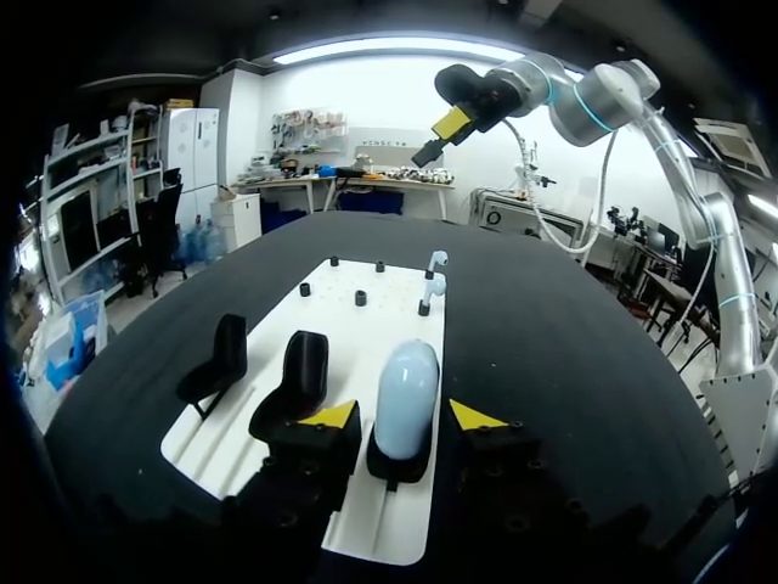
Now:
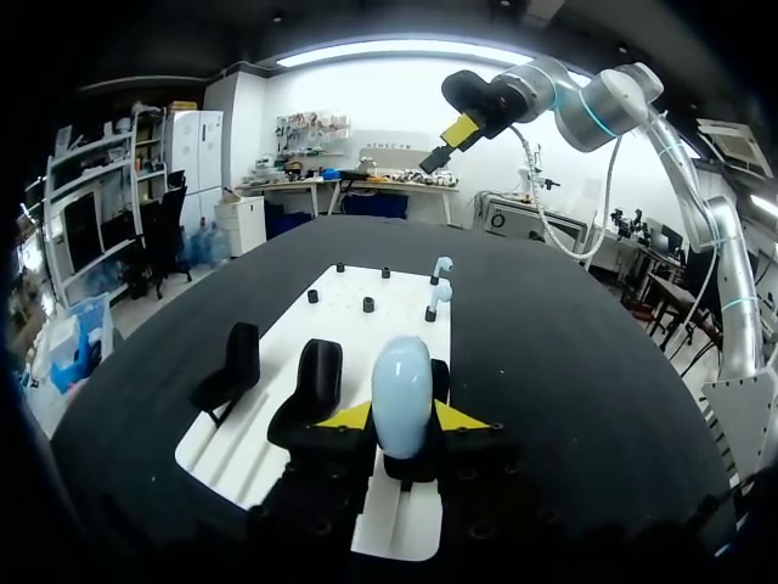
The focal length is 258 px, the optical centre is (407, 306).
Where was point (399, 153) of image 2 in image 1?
[395, 151]
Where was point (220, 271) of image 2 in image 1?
[213, 267]
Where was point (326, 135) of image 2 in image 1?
[322, 132]
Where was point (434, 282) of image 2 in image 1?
[429, 277]
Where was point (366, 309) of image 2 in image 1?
[358, 302]
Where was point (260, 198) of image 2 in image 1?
[256, 196]
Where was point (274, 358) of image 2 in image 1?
[262, 350]
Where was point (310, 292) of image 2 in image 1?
[302, 285]
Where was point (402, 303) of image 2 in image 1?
[396, 297]
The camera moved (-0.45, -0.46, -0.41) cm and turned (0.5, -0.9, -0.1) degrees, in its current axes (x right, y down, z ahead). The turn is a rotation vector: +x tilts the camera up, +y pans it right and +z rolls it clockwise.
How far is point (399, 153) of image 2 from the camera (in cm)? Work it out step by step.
Match in image 1: (395, 151)
Lens distortion: too large to triangulate
Depth ≈ 263.7 cm
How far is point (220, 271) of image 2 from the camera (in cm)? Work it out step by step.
Match in image 1: (213, 267)
Lens distortion: too large to triangulate
Depth ≈ 32.7 cm
